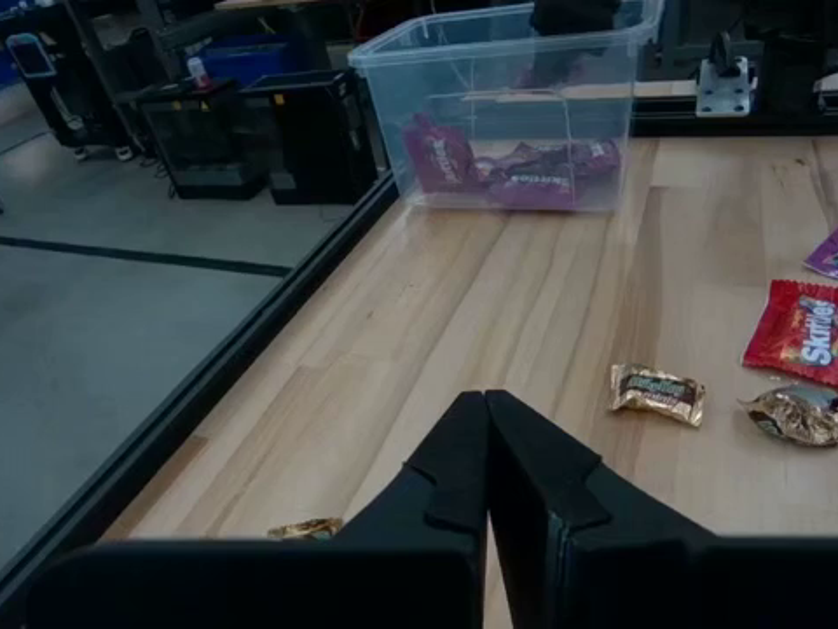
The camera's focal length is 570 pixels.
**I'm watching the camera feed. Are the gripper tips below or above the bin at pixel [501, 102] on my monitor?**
below

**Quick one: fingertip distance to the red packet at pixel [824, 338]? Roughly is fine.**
~0.32 metres

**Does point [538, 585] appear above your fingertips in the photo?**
no

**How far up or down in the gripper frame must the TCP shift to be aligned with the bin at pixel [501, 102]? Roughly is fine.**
0.06 metres up

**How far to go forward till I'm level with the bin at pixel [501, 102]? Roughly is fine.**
~0.40 metres

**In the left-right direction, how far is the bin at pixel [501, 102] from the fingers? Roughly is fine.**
0.05 metres to the right

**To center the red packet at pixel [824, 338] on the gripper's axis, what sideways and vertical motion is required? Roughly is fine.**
0.22 metres to the right and 0.07 metres down

